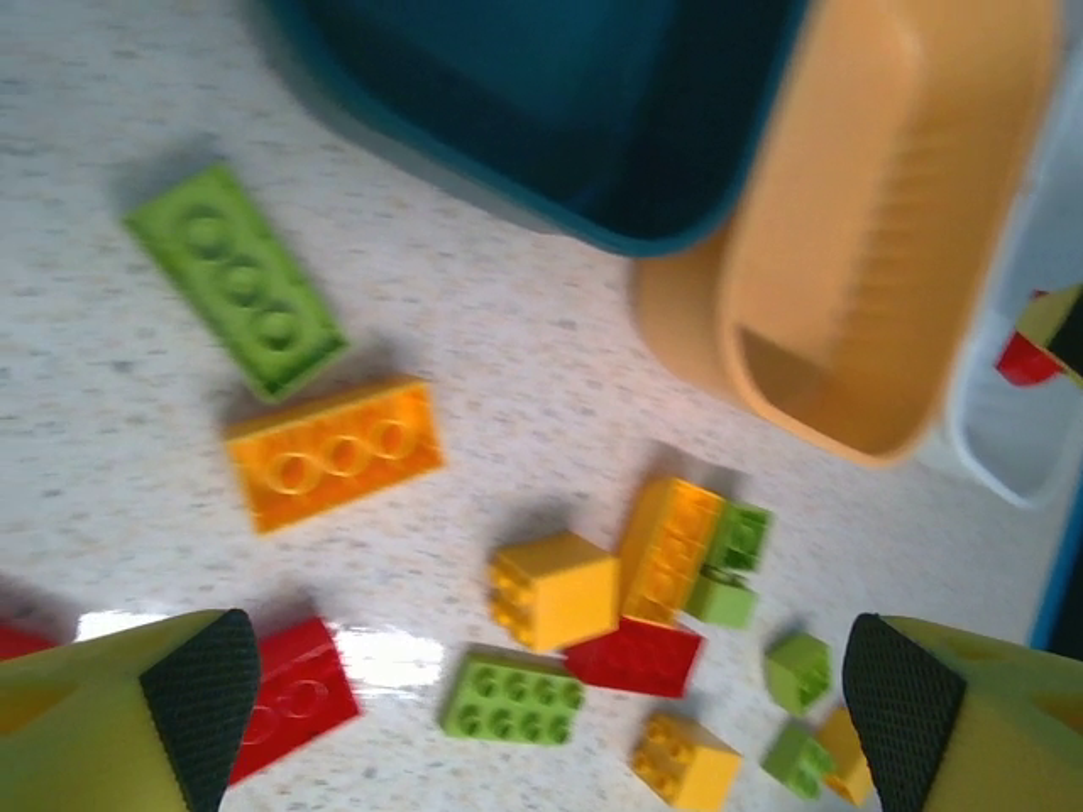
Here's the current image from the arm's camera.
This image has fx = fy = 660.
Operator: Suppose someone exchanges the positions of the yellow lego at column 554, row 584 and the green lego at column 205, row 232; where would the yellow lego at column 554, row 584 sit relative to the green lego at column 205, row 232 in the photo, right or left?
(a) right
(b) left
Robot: (b) left
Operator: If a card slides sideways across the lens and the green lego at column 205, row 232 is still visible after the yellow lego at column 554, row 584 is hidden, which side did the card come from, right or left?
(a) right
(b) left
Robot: (a) right
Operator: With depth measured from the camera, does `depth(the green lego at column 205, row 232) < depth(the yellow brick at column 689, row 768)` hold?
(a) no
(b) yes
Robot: (b) yes
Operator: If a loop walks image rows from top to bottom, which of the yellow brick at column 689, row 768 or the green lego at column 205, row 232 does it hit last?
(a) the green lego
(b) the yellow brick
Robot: (b) the yellow brick
